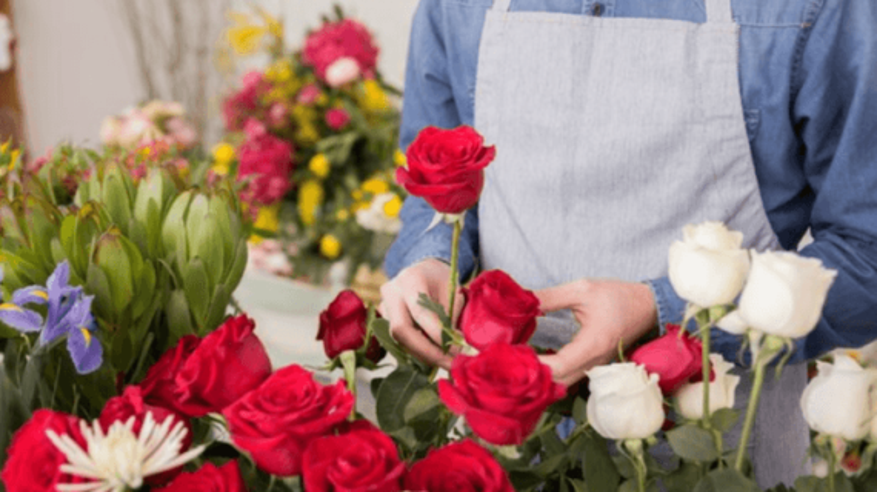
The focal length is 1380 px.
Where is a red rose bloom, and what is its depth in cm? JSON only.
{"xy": [286, 418], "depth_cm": 76.1}
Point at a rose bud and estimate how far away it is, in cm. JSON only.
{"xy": [446, 168], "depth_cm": 86.3}
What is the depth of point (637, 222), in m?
1.28
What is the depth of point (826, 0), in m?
1.16
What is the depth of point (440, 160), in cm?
87.1
